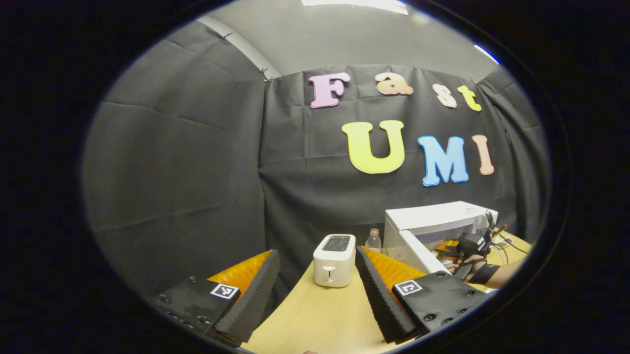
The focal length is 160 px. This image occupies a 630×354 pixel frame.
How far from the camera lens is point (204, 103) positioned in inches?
20.17

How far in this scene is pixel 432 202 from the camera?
0.716 meters

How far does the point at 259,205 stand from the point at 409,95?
1236 millimetres

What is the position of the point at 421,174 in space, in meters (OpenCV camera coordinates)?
(0.599, -0.036, 0.736)

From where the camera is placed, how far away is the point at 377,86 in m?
0.831

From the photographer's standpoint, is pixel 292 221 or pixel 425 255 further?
pixel 292 221

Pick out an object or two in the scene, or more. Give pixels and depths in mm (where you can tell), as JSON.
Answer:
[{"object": "table", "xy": [315, 315]}, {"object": "toaster", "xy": [334, 260], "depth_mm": 450}, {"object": "microwave", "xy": [433, 221], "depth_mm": 404}]

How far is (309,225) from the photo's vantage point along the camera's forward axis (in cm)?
83.6

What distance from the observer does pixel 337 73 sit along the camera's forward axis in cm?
91.2

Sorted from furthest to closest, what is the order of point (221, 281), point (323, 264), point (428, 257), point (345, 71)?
point (345, 71) → point (323, 264) → point (428, 257) → point (221, 281)

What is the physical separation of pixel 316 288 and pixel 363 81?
1.352 m

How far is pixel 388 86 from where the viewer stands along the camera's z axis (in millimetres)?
813

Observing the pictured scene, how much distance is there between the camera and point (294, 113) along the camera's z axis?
0.945 meters

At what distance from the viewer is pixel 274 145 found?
3.000 ft

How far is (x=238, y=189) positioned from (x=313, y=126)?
23.26 inches

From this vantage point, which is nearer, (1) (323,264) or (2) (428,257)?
(2) (428,257)

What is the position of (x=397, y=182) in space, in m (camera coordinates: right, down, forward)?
(0.446, 0.013, 0.762)

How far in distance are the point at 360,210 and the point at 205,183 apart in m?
0.748
